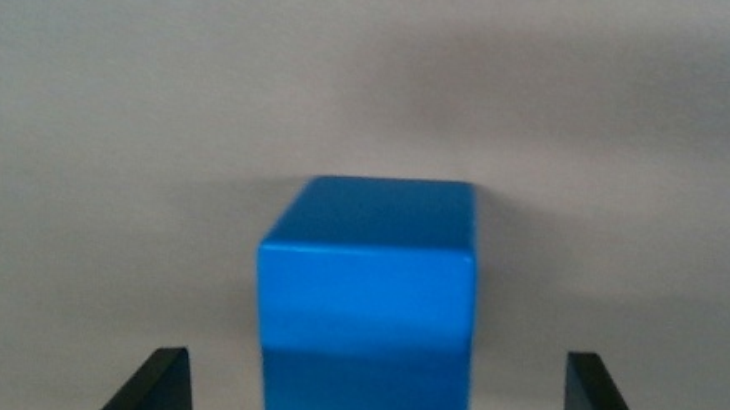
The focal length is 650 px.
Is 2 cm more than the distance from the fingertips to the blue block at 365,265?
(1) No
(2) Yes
1
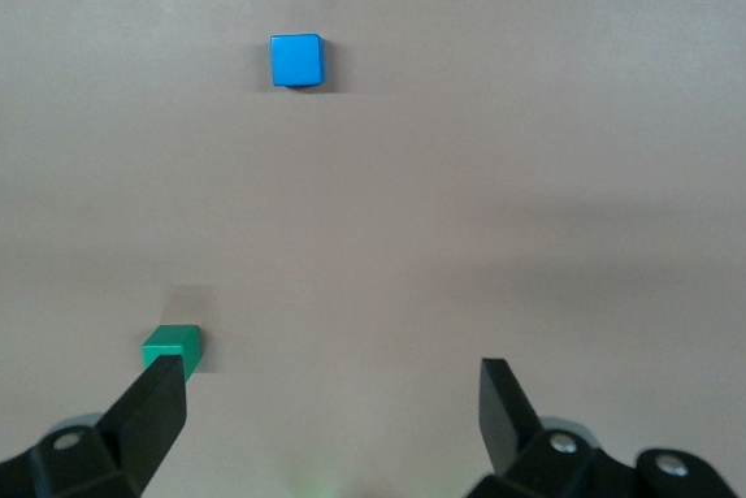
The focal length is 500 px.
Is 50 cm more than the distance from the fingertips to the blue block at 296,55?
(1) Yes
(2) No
1
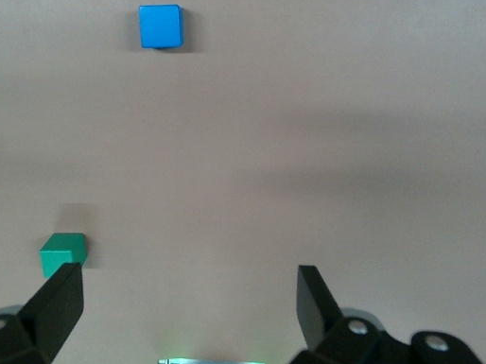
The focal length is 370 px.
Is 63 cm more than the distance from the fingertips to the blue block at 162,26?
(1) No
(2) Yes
2
